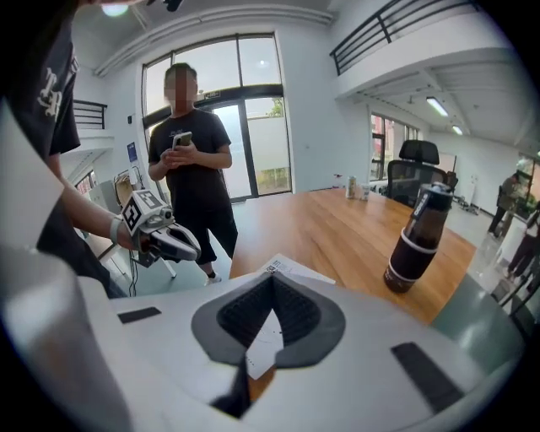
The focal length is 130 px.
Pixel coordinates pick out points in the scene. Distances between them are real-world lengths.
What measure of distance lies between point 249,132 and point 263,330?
10.819 feet

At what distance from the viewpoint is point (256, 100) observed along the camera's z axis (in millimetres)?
2416

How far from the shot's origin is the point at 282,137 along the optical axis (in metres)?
2.849

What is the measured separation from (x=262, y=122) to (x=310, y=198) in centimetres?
272.6

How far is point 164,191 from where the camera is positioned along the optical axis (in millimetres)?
2867

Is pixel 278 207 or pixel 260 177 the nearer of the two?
pixel 278 207

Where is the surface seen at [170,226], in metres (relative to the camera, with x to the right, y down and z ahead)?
(-0.232, 0.034, 0.245)

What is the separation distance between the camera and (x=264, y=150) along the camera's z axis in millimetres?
2915

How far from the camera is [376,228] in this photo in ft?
1.510

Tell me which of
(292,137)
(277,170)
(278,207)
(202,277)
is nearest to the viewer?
(278,207)

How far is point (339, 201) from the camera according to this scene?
0.772 metres

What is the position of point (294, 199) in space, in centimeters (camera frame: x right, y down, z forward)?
(15.7, -8.6, 88.3)

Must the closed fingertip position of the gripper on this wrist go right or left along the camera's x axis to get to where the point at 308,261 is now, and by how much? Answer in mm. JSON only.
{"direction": "right", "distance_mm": 119}

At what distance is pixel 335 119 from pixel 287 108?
3.859 feet

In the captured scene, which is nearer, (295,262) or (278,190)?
(295,262)

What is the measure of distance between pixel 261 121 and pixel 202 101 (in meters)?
1.481

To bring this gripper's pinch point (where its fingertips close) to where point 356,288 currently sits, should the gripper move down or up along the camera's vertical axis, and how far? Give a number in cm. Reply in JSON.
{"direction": "down", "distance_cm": 13.9}

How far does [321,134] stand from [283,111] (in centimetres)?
107.9

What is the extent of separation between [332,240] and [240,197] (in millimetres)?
3020

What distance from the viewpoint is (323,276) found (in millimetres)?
303

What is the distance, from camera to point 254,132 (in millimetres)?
2704

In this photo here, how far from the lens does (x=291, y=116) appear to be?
2.369 metres

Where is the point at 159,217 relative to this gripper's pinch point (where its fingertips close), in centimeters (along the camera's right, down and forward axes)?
(-23.7, -4.1, 12.0)

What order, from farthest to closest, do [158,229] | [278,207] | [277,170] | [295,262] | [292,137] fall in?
[277,170] > [292,137] > [278,207] > [295,262] > [158,229]

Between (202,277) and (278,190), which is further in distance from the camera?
(278,190)

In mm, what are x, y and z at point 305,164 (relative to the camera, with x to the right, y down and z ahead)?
(801, -1099, 2836)

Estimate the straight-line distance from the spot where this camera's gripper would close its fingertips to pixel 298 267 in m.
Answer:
0.269
